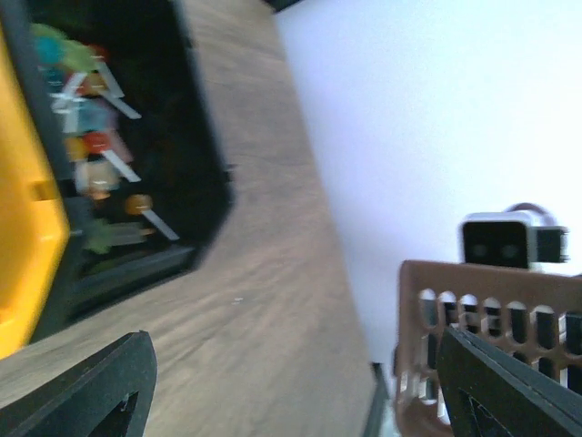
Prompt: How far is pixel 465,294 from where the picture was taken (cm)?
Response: 17.7 cm

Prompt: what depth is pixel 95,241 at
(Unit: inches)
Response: 8.4 in

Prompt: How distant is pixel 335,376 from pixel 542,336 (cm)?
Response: 39.2 cm

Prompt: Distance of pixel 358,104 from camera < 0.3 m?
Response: no

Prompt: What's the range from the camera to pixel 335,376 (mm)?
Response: 511 mm

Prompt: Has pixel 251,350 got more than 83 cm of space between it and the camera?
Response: no

